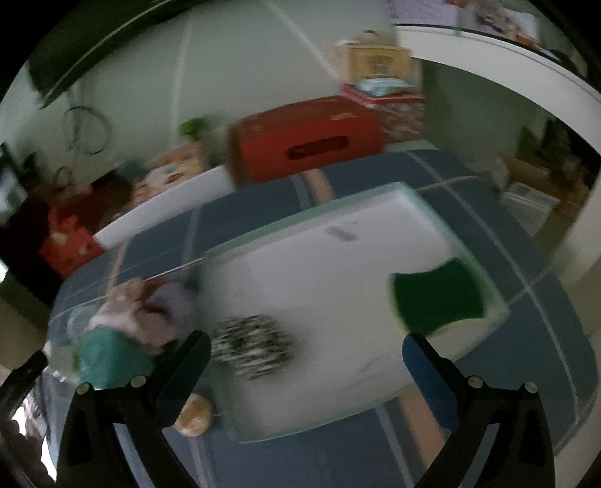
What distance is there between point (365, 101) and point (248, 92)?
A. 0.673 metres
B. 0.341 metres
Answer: B
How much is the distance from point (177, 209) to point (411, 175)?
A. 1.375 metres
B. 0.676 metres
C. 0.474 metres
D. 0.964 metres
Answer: C
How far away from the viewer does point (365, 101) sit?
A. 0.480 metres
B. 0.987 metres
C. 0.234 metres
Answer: A
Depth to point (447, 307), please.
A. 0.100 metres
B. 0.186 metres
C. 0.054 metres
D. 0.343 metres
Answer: B
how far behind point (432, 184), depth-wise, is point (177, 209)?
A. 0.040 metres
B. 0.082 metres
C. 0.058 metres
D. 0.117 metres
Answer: D
